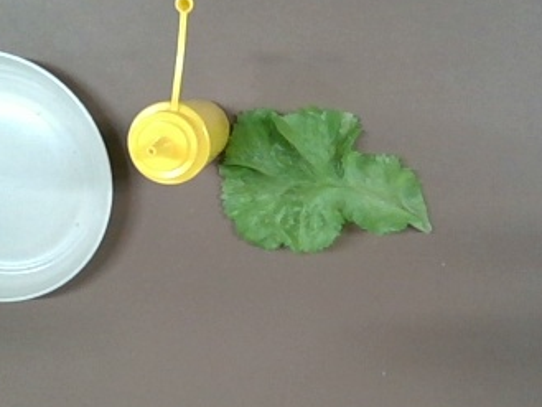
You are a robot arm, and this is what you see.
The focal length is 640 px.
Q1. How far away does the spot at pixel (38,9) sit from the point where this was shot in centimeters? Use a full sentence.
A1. The camera's distance to the spot at pixel (38,9) comes out to 49.8 cm.

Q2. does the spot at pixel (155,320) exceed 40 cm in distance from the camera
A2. Yes.

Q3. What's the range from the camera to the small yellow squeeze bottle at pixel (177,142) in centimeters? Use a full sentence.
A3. The image puts the small yellow squeeze bottle at pixel (177,142) at a depth of 35.6 cm.

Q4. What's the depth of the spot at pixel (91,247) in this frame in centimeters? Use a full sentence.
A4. Relative to the camera, the spot at pixel (91,247) sits at a depth of 50.4 cm.

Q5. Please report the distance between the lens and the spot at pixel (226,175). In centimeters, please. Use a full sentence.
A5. From the lens, the spot at pixel (226,175) is about 50.7 cm away.

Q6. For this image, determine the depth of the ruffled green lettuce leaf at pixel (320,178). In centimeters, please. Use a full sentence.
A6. Relative to the camera, the ruffled green lettuce leaf at pixel (320,178) sits at a depth of 49.8 cm.

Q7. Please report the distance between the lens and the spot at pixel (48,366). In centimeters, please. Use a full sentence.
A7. The camera is separated from the spot at pixel (48,366) by 54.8 cm.

